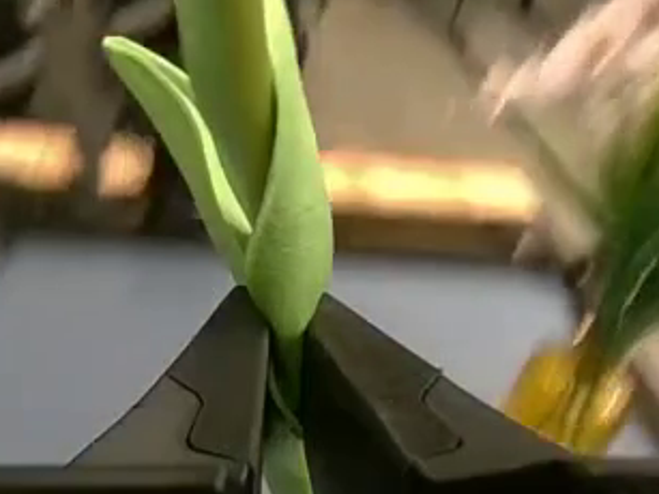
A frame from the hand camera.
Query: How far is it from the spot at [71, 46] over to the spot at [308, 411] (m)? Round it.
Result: approx. 0.23 metres
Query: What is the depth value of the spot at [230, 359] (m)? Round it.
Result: approx. 0.08 metres
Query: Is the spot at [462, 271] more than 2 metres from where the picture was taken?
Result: no
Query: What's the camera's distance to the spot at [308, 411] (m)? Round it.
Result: approx. 0.10 metres
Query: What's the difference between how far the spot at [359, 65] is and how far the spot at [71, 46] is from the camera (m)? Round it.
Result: approx. 2.90 metres
